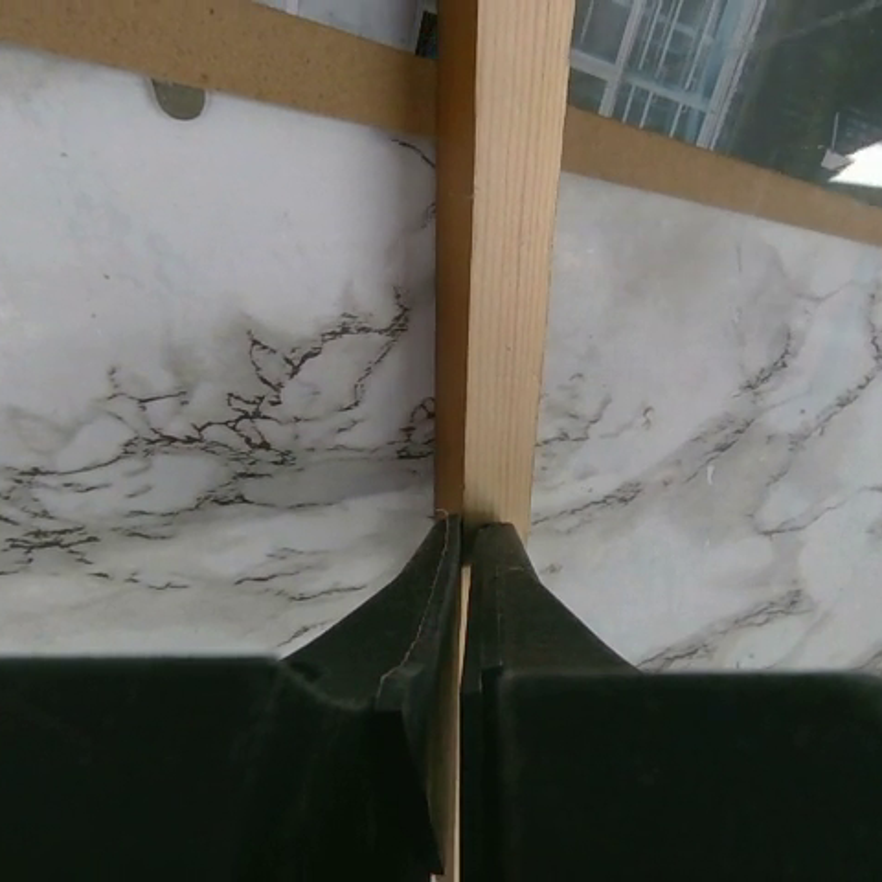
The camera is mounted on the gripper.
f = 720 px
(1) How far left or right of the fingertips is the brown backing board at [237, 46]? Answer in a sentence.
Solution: The side-to-side move that centers the gripper on the brown backing board at [237, 46] is 1.4 inches to the left.
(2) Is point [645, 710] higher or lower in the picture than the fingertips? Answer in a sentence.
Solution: Point [645, 710] is lower in the picture.
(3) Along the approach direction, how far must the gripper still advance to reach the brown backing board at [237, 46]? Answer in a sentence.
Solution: The approach depth from the fingertips to the brown backing board at [237, 46] is about 1.4 inches.
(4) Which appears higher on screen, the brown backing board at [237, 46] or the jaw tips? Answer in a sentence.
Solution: The brown backing board at [237, 46] is higher in the photo.
